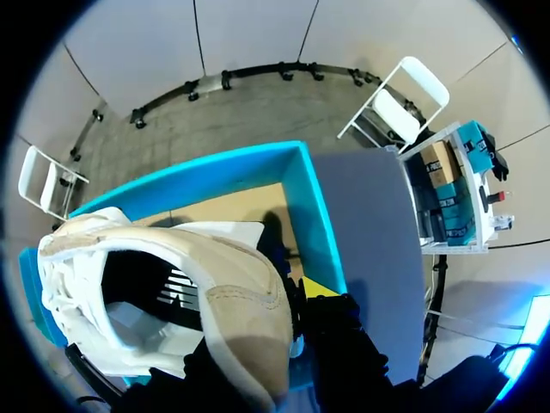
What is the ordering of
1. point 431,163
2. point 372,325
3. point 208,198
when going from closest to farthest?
point 208,198
point 372,325
point 431,163

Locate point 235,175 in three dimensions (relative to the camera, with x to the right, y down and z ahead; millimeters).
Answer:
(-68, -48, 232)

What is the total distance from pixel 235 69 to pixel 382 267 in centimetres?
164.9

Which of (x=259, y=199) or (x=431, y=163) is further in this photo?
(x=431, y=163)

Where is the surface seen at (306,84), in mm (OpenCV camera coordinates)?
(178, -1150, 1344)

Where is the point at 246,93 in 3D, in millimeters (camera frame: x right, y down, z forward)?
(-330, -961, 1220)

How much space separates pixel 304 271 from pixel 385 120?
1.052 meters

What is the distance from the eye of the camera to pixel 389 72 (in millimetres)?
1305

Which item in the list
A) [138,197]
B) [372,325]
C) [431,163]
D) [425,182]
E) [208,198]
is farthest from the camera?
[425,182]

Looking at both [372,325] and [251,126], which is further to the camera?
[251,126]

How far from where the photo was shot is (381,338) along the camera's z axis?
1.035ft

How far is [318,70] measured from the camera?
1411mm

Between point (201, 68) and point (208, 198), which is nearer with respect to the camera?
point (208, 198)

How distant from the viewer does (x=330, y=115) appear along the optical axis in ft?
4.340

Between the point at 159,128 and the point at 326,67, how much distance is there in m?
1.716

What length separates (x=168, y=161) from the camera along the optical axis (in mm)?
1030

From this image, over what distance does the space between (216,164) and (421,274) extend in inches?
20.36

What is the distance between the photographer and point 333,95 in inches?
54.15

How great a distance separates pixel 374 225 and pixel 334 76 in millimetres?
1823

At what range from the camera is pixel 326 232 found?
7.17 inches

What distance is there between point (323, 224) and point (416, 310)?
1.430 feet

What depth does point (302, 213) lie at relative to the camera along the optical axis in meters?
0.243

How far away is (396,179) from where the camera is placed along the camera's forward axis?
38.7cm
